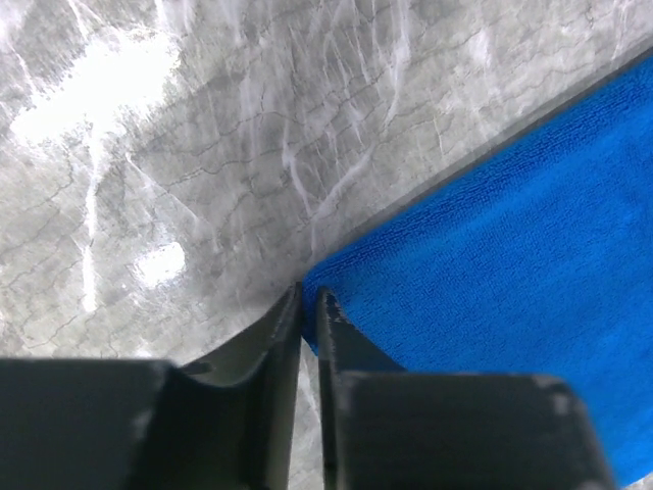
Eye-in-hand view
the spot at pixel [148, 169] depth estimate ... 12.1 centimetres
depth of the spot at pixel [98, 444] ... 3.0 centimetres
the spot at pixel [91, 342] depth estimate ... 14.3 centimetres
lens-to-spot at pixel [156, 212] distance ... 12.7 centimetres
depth at the blue towel at pixel [510, 235] ... 15.8 centimetres
distance from camera to the spot at pixel [219, 210] ... 13.2 centimetres
